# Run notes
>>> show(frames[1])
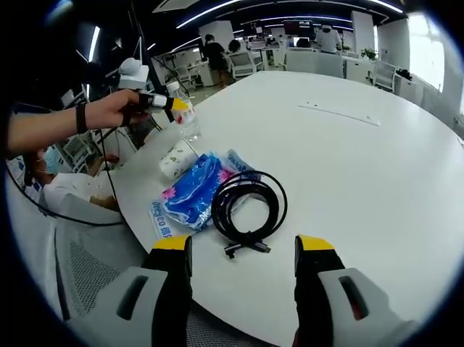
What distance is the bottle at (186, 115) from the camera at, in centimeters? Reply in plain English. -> Depth: 36.6 cm.
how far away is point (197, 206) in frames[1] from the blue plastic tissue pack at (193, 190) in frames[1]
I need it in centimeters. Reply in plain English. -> Around 2.8 cm, point to point.
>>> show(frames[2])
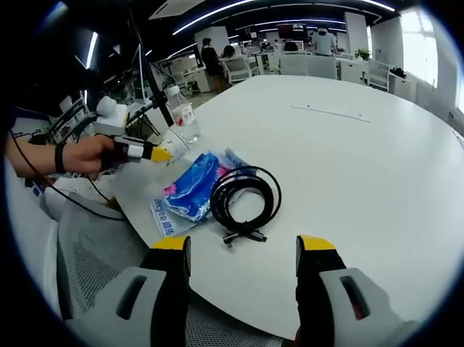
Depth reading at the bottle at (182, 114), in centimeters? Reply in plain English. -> The bottle at (182, 114) sits about 37.8 cm away.
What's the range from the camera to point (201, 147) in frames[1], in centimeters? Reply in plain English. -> Somewhere near 39.2 cm.
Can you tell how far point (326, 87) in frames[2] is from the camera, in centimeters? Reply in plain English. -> Point (326, 87) in frames[2] sits about 63.0 cm away.
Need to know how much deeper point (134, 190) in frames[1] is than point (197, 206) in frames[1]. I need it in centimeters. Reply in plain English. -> Around 9.3 cm deeper.
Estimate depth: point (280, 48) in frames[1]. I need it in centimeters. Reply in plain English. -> It's about 401.1 cm away.
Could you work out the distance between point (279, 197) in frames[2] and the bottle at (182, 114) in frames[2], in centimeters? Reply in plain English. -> Just about 32.7 cm.
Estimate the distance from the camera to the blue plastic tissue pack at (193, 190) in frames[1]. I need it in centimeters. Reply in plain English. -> Around 24.4 cm.
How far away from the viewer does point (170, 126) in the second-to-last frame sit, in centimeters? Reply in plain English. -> Estimated at 55.4 cm.
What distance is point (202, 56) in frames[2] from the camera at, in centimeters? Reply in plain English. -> Around 277.8 cm.
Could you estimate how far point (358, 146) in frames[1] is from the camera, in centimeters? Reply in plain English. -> It's 28.1 cm away.
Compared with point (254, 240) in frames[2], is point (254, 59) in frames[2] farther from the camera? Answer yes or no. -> yes
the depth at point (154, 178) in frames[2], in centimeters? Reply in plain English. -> Looks like 36.3 cm.
